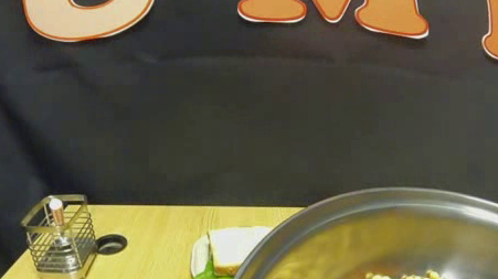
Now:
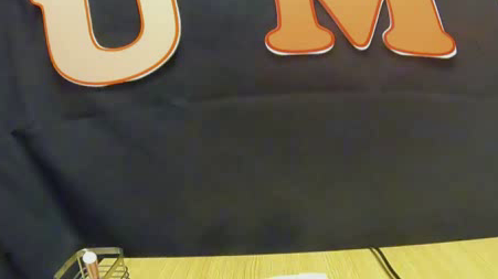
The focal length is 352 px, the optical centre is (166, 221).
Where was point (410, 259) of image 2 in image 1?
hidden
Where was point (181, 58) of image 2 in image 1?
[154, 19]
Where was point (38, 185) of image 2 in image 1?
[5, 137]
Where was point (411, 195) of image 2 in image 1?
[367, 162]
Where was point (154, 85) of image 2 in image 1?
[125, 42]
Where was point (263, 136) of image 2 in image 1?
[227, 96]
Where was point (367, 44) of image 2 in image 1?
[338, 18]
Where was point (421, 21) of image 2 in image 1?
[397, 2]
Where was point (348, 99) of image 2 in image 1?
[313, 67]
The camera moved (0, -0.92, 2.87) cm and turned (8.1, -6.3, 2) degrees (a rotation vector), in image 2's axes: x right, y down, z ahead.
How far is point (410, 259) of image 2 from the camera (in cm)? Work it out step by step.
Match in image 1: hidden, so can't triangulate
Estimated depth ≈ 52.5 cm
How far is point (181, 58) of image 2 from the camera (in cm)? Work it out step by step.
Match in image 1: (154, 19)
Lens distortion: too large to triangulate
Estimated depth ≈ 56.4 cm
